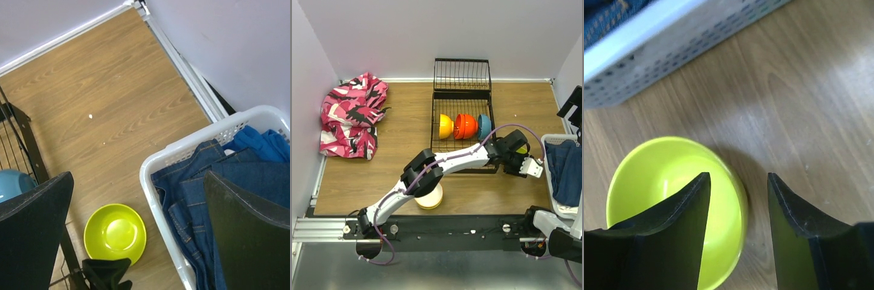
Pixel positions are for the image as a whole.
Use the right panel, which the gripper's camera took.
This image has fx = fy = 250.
If you measured from the camera, would the spot at x=678, y=270 or the lime green bowl at x=658, y=189 be closer? Answer: the spot at x=678, y=270
What is the depth value of the spot at x=807, y=60? (Unit: centimeters) Answer: about 19.4 cm
From where the camera stands, is the spot at x=867, y=101 or the spot at x=737, y=109 closer? Answer: the spot at x=867, y=101
The spot at x=809, y=198 — depth? (Unit: centimeters) Answer: about 19.1 cm
